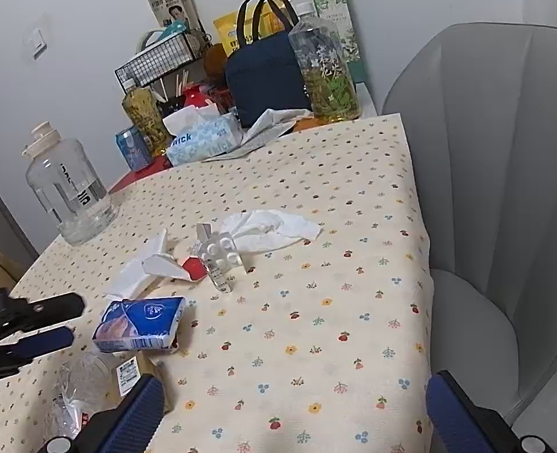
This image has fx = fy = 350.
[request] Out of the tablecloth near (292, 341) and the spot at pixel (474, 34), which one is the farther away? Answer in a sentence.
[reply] Between the tablecloth near (292, 341) and the spot at pixel (474, 34), the more distant from the lens is the spot at pixel (474, 34).
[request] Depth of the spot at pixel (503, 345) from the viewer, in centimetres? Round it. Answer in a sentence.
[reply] From where the picture was taken, the spot at pixel (503, 345) is about 45cm away.
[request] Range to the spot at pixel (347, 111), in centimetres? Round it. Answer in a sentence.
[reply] In this image, the depth of the spot at pixel (347, 111) is roughly 60cm.
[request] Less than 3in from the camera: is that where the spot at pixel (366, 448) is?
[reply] no
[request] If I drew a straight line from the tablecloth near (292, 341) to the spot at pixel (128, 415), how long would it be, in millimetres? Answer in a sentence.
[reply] The straight-line distance between the tablecloth near (292, 341) and the spot at pixel (128, 415) is 162mm.
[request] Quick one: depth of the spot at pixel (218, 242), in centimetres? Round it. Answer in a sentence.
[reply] The distance between the lens and the spot at pixel (218, 242) is 31cm.
